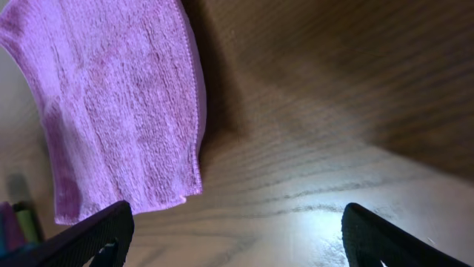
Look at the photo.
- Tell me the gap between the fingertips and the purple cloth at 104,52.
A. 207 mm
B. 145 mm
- A.
